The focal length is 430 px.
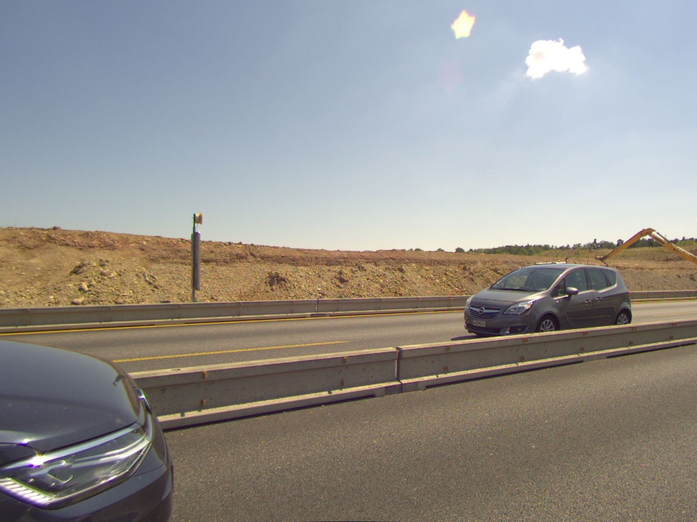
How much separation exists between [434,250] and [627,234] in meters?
37.0

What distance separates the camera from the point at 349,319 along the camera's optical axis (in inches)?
452

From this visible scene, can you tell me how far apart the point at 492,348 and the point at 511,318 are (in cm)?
292

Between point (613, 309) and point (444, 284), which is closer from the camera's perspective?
point (613, 309)

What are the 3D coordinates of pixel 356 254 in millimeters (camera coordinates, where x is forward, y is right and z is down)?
(46603, 847, -679)

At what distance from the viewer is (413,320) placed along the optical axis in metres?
11.3

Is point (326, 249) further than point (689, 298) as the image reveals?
Yes

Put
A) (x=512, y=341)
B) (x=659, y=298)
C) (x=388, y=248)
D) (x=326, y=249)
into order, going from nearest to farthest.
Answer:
(x=512, y=341) < (x=659, y=298) < (x=326, y=249) < (x=388, y=248)

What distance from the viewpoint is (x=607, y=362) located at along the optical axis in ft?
21.7

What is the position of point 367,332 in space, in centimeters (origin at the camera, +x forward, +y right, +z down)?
(919, 42, 148)

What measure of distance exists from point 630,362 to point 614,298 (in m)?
3.15

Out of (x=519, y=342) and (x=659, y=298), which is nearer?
(x=519, y=342)

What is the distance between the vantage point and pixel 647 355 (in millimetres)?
7238

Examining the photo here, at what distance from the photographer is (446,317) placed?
1218 cm

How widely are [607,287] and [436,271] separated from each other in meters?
13.7

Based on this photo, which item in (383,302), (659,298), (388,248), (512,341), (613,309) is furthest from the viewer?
(388,248)

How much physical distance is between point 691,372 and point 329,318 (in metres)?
7.58

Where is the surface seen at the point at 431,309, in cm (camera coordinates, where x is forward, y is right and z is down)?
(1383, 269, 153)

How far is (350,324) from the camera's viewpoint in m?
10.4

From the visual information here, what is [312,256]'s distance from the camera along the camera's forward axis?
4380 cm

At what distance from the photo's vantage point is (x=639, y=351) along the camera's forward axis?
7.66 m

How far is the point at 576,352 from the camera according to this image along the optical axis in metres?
6.87

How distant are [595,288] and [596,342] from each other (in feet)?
6.83
